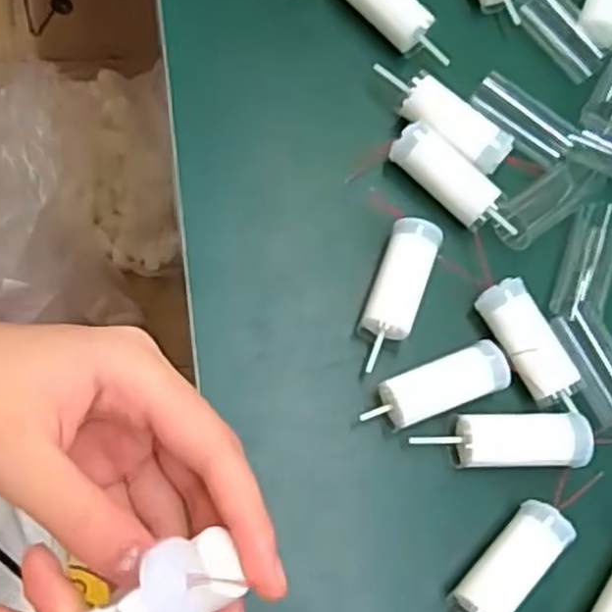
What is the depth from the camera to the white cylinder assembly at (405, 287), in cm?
30.9
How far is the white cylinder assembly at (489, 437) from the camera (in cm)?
29.7
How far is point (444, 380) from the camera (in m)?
0.293
